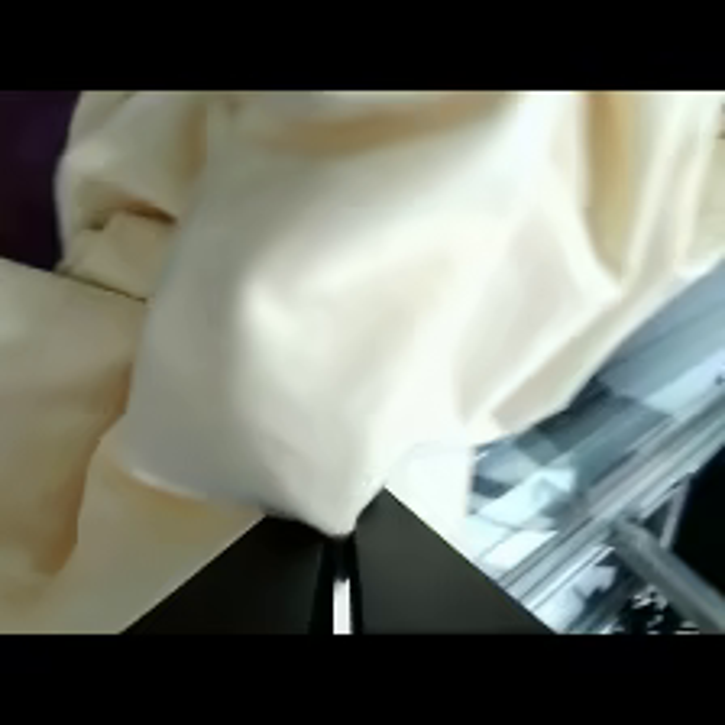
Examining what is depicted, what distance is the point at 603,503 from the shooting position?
1.943 ft

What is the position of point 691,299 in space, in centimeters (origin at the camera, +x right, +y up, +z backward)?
(26.3, 5.6, -57.9)

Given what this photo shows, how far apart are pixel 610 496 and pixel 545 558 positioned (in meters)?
0.09

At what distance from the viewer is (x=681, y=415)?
65.0 cm

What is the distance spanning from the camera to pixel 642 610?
2.395ft

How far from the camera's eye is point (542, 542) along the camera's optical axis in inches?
21.50

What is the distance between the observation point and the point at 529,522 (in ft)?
1.68

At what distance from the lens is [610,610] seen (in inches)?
27.48

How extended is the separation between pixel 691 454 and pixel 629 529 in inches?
5.12

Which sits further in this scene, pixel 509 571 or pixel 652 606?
pixel 652 606

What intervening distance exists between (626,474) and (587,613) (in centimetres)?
14.3

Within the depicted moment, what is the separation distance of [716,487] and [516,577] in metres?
0.27

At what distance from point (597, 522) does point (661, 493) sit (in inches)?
3.67

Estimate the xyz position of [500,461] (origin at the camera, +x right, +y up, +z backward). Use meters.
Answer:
(0.093, -0.050, -0.448)

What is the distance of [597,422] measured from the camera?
527 mm

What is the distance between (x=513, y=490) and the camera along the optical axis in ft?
1.54

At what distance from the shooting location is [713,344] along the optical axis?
0.63 m

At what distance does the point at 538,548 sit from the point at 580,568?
0.148 ft

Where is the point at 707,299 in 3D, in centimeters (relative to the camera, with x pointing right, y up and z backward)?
(28.5, 5.8, -60.1)
